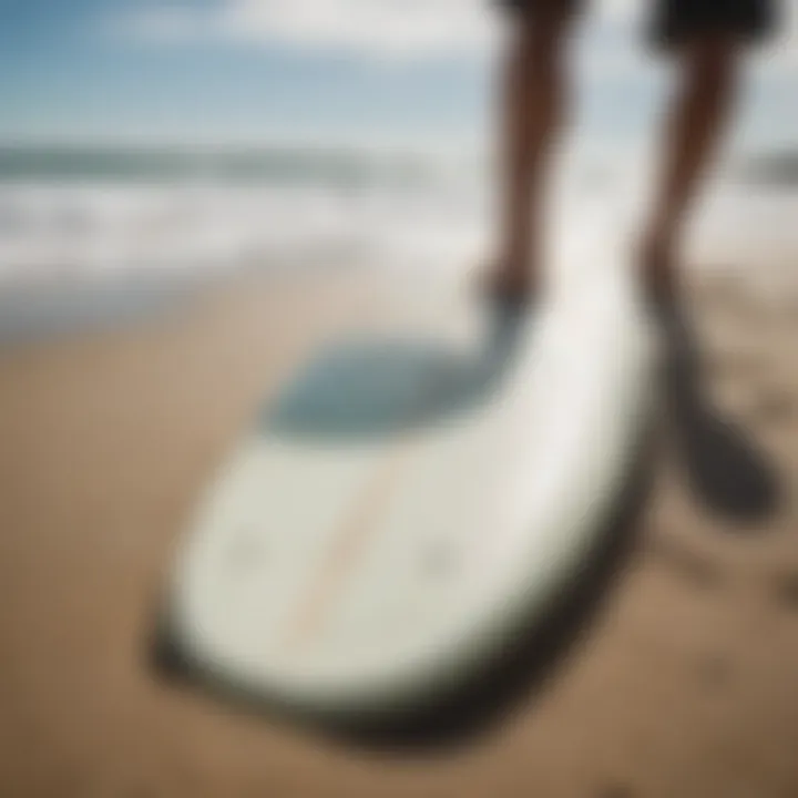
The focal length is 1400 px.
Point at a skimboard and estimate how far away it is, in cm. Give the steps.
Location: (411, 505)
Endpoints: (198, 668), (647, 329)
Size in the image = √((647 − 198)² + (668 − 329)²) = 563 px
Real size ≈ 65.0 cm
Depth = focal length × real size ÷ size in the image = 1400 × 65.0 ÷ 563 = 161.6 cm
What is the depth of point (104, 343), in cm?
220.4
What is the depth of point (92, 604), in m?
1.608
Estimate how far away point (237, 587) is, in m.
1.556
